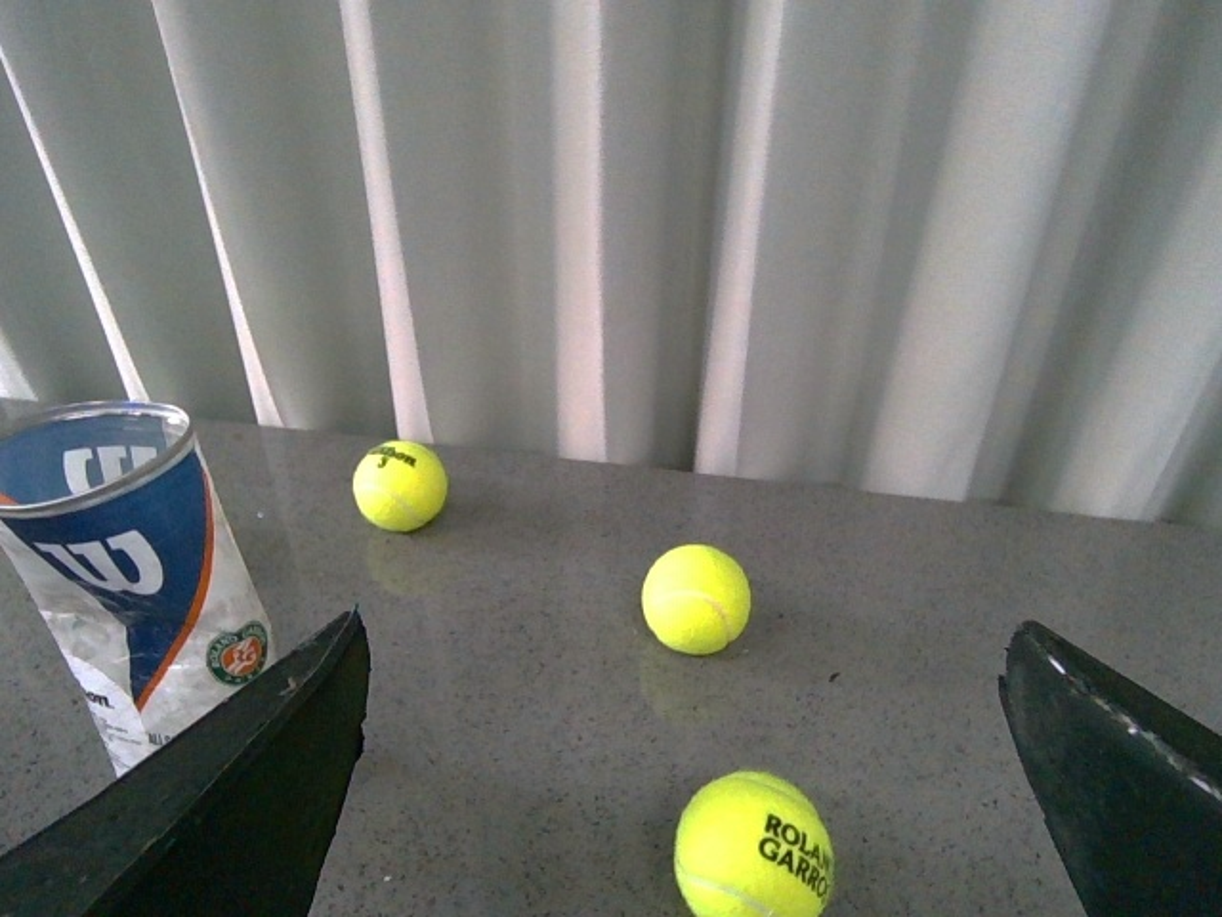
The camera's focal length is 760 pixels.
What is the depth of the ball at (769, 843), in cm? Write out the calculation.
Physical size ≈ 6.3 cm
Endpoints: (676, 843), (829, 843)
Size in the image = 829 − 676 = 153 px
Distance = focal length × physical size / size in the image = 760 × 6.3 / 153 = 31.3 cm
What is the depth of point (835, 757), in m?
0.42
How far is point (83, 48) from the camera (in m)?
0.58
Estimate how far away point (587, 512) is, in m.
0.63
